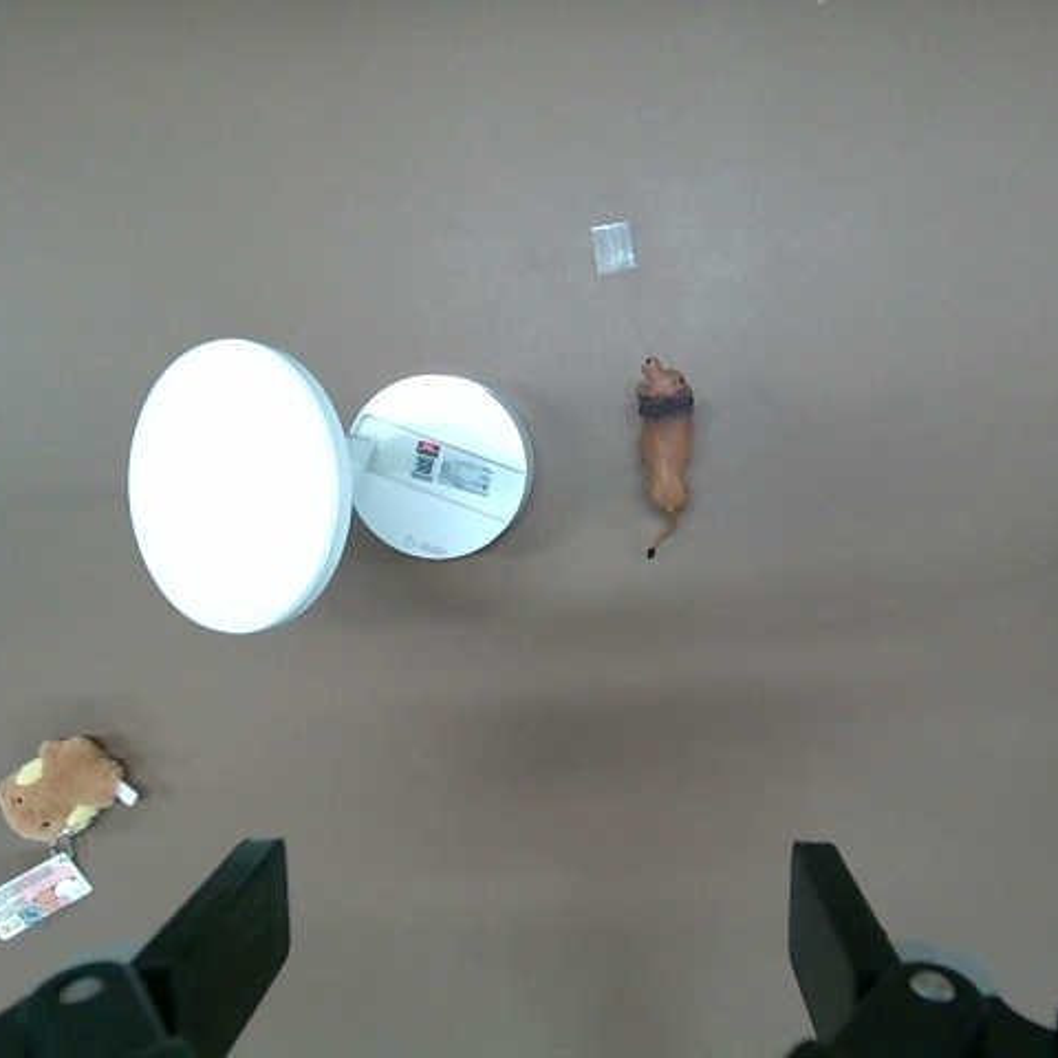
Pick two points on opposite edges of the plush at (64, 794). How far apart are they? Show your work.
Physical size ≈ 5.8 cm
Edges: (33, 761), (91, 822)
Apparent size = √((91 - 33)² + (822 - 761)²) = 84 px
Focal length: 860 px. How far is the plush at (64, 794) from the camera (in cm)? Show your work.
Distance = focal length × physical size / apparent size = 860 × 5.8 / 84 = 59.4 cm
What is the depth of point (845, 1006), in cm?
11.5
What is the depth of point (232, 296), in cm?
56.6
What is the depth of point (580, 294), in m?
0.56
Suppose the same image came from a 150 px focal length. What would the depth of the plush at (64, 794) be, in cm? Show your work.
Distance = focal length × physical size / apparent size = 150 × 5.8 / 84 = 10.4 cm
